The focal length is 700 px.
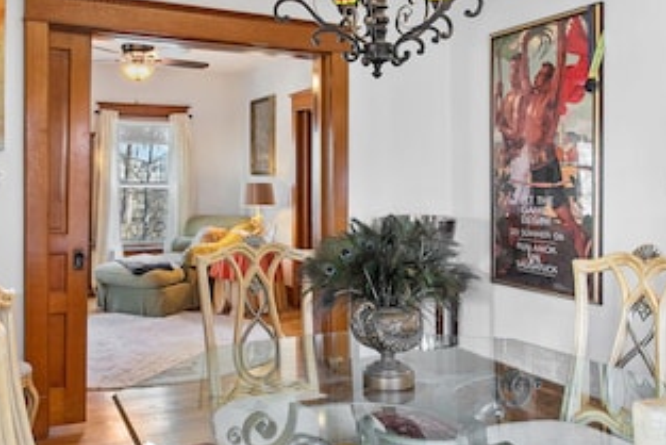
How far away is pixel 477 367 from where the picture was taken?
2593 millimetres

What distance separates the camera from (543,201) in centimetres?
387

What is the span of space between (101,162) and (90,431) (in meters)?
5.01

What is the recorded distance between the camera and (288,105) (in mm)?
7480

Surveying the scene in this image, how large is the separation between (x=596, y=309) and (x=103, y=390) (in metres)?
2.92

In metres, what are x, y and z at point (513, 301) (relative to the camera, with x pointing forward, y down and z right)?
(4.13, 0.45, 1.04)

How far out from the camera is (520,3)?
13.1 feet

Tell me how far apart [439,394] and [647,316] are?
1.21 meters

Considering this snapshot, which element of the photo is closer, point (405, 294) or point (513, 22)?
point (405, 294)

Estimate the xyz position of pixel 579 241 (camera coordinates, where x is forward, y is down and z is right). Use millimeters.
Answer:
(3659, 90, 1265)

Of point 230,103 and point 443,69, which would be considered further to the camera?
point 230,103

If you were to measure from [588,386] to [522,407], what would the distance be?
1.31 feet

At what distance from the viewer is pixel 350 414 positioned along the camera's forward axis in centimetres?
208

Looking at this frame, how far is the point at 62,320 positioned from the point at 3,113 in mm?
1094

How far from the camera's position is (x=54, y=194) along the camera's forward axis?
140 inches

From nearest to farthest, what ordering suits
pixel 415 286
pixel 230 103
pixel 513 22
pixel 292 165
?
1. pixel 415 286
2. pixel 513 22
3. pixel 292 165
4. pixel 230 103

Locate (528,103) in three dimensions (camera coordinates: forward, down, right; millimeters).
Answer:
(3934, -677, 1096)

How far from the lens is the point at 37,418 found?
3.50 metres

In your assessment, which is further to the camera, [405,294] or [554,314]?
[554,314]

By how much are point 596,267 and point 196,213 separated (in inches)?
257

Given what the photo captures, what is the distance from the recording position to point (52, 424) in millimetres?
3619

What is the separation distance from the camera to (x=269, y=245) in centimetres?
313

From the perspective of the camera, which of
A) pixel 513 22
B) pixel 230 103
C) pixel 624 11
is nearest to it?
pixel 624 11
